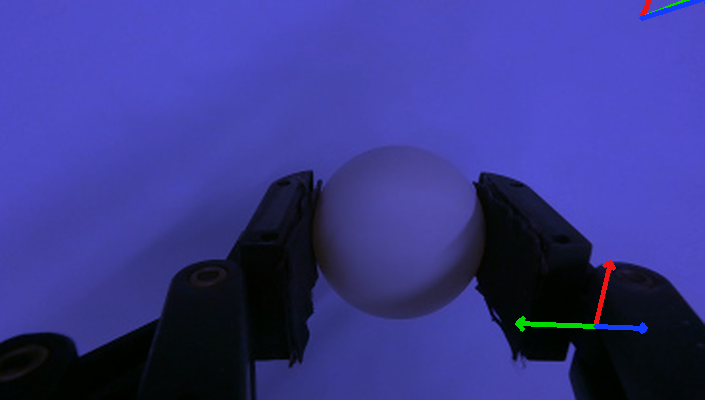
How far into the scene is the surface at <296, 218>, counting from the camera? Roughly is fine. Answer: 9 cm
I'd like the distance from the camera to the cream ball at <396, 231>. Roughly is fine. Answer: 8 cm
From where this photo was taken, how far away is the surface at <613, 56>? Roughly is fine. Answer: 19 cm
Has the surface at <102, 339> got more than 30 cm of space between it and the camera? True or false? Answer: false
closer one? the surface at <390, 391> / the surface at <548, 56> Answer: the surface at <390, 391>
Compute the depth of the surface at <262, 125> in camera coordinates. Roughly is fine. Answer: 17 cm
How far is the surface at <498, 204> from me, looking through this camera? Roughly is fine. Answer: 9 cm
